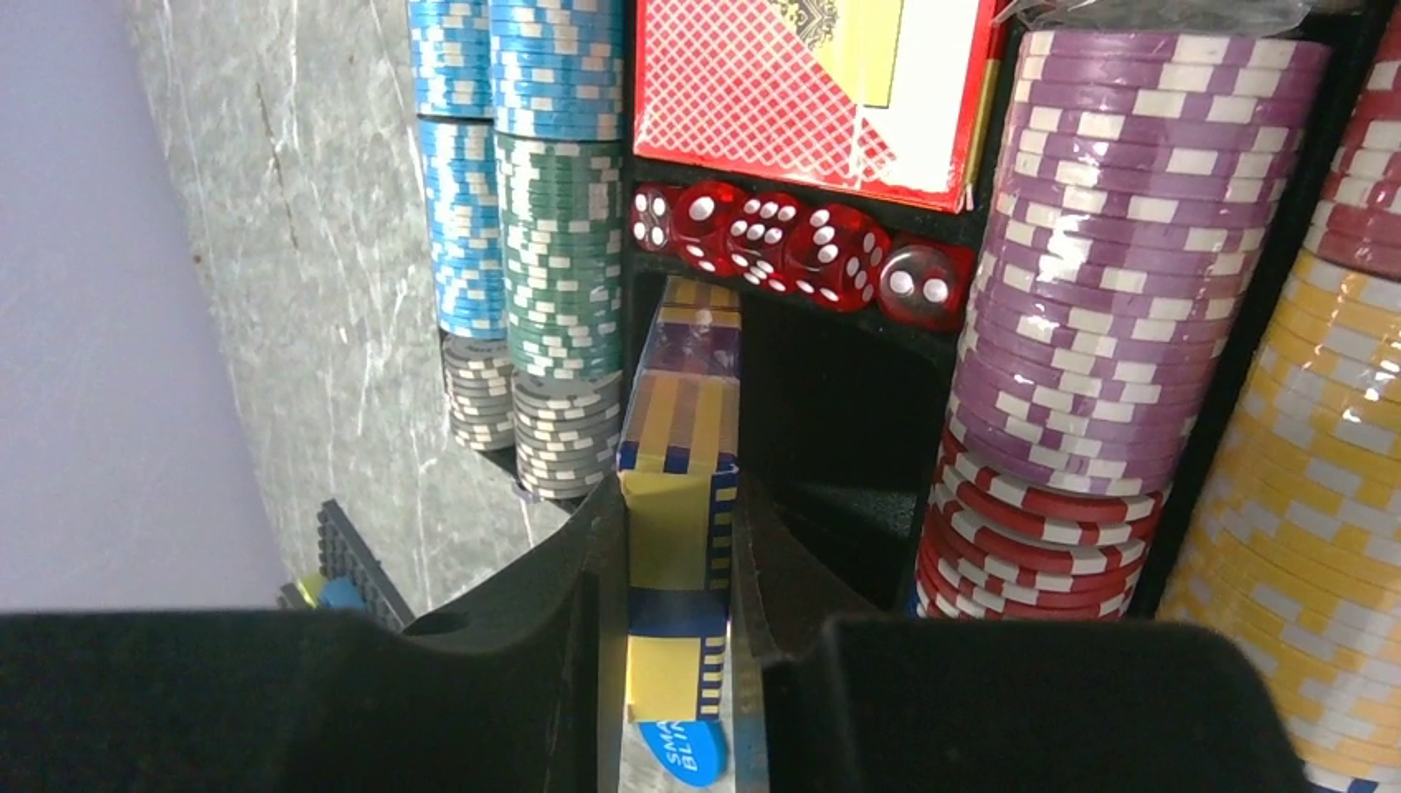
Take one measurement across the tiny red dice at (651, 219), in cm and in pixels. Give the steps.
Physical size ≈ 1.7 cm
Edge pixels: (647, 248), (658, 185)
Size in pixels = √((658 − 647)² + (248 − 185)²) = 64 px
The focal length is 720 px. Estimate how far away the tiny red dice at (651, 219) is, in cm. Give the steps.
Distance = focal length × physical size ÷ size in pixels = 720 × 1.7 ÷ 64 = 19.1 cm
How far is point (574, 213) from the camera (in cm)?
19.4
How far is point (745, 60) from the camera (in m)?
0.157
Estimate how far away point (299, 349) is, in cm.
50.4
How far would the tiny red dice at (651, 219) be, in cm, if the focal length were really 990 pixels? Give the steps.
Distance = focal length × physical size ÷ size in pixels = 990 × 1.7 ÷ 64 = 26.3 cm
